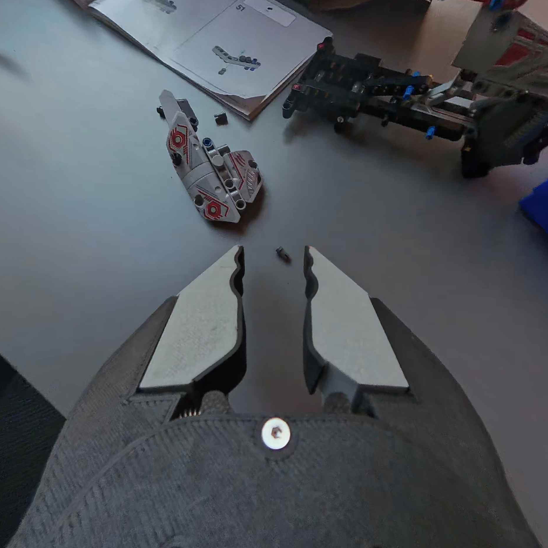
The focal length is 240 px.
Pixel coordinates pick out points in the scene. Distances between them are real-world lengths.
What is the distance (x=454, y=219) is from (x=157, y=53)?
28.5 centimetres

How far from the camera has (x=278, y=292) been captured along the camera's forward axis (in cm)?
16.2

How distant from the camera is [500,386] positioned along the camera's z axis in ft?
0.497

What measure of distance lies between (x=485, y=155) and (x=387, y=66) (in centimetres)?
12.3

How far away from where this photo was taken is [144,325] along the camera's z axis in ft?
0.270

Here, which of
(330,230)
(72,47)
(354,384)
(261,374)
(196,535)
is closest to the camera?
(196,535)

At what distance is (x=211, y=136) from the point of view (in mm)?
191

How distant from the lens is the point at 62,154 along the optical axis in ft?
0.599

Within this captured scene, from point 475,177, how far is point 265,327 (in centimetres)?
20.0

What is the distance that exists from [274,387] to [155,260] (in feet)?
0.384

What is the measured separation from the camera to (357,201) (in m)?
0.180

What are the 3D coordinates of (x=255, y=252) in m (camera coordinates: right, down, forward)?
(-0.014, -0.016, 0.169)

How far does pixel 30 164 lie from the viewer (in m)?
0.180

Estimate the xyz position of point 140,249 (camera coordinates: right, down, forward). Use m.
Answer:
(-0.094, -0.017, 0.167)

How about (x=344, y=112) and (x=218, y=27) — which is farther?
(x=218, y=27)

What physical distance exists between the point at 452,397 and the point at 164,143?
22.9cm

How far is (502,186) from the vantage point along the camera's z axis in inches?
7.33

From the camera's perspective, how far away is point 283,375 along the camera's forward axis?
0.150 metres

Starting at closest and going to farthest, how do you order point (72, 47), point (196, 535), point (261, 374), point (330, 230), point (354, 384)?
1. point (196, 535)
2. point (354, 384)
3. point (261, 374)
4. point (330, 230)
5. point (72, 47)

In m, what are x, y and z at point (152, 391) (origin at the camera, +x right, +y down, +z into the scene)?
(-0.032, 0.031, 0.062)

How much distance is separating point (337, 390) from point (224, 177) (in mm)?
149

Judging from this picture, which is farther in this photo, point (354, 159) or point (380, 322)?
point (354, 159)

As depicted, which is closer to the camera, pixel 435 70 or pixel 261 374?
pixel 261 374
